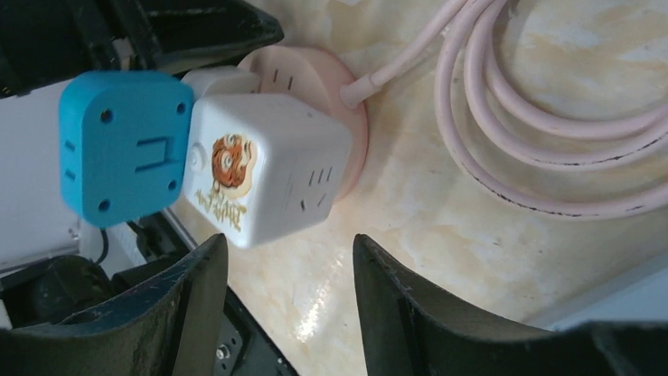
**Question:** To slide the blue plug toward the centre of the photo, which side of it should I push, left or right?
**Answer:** Left.

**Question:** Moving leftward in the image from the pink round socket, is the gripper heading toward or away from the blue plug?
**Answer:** Toward.

